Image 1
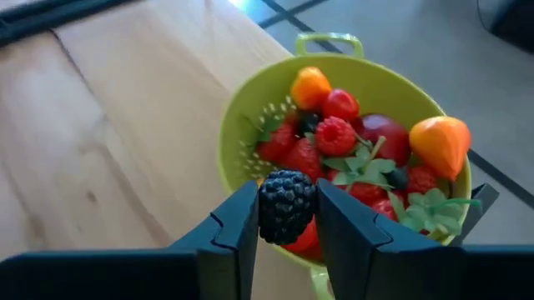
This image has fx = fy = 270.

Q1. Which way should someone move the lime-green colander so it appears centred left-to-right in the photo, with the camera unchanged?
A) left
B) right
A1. A

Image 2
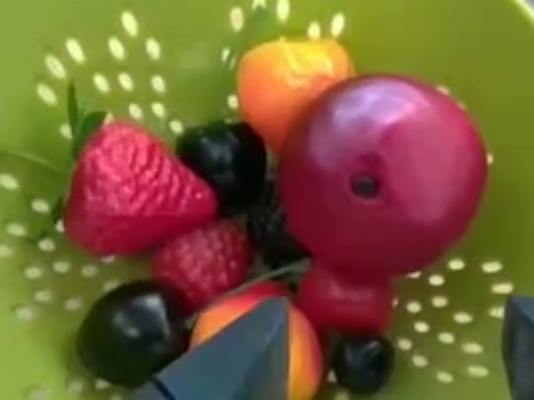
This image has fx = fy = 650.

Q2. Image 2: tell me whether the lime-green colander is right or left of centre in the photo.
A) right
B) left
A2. B

